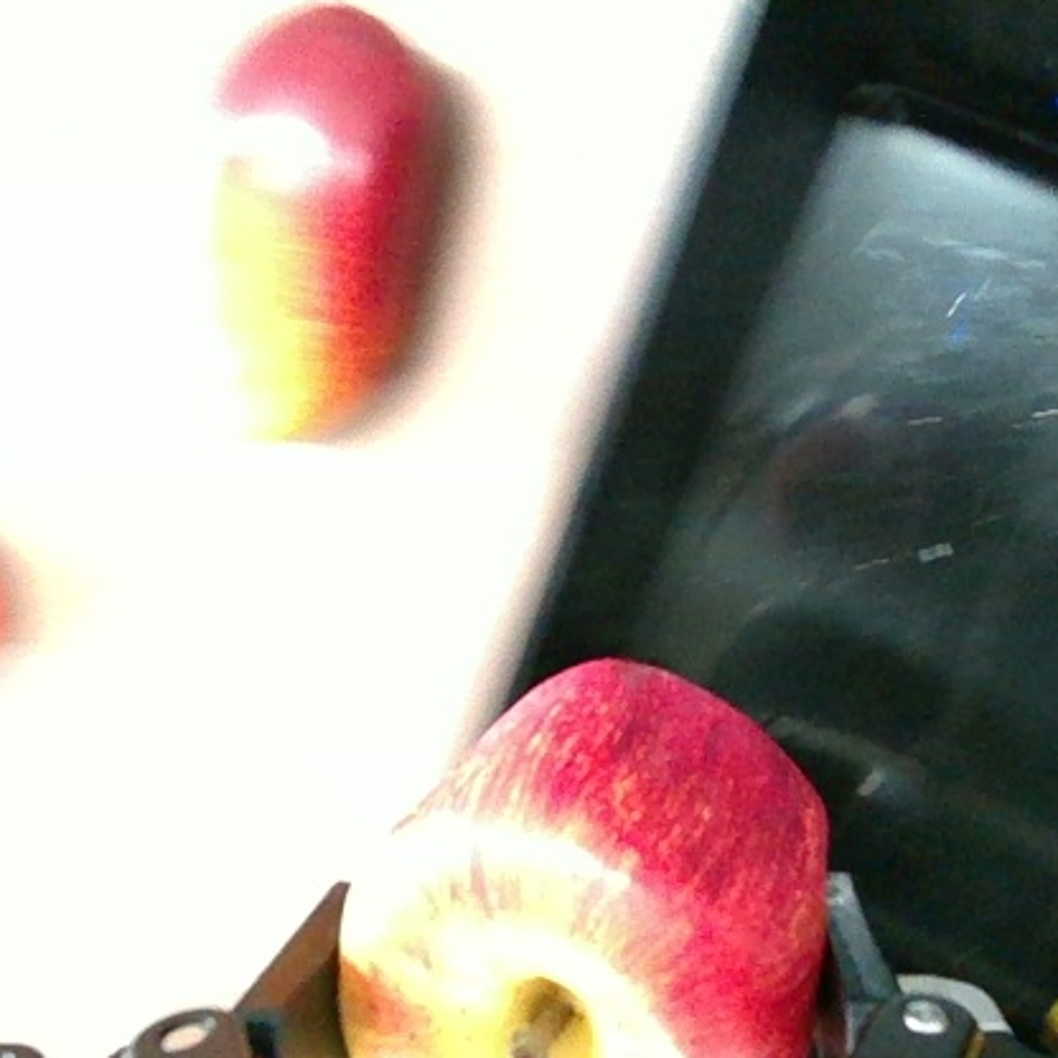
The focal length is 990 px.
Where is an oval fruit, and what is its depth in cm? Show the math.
Pixel: (329, 184)
Edges: (322, 432), (332, 5)
Span in the image = sqrt((332 - 322)^2 + (432 - 5)^2) = 427 px
Actual span: about 10.8 cm
Depth = focal length * actual span / span in the image = 990 * 10.8 / 427 = 25.0 cm
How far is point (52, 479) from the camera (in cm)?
34.6
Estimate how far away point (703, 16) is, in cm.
24.3
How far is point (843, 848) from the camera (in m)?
0.30
